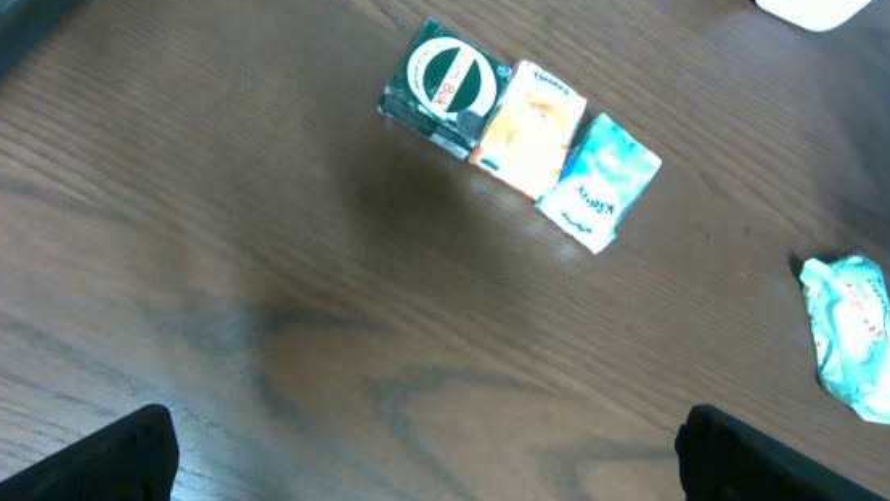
### Grasp planning: width of the green packet at (445, 85) (centimeters)?
6.0 cm.

### camera to the green packet at (445, 85) distance pls
Use centimeters.
30.6 cm.

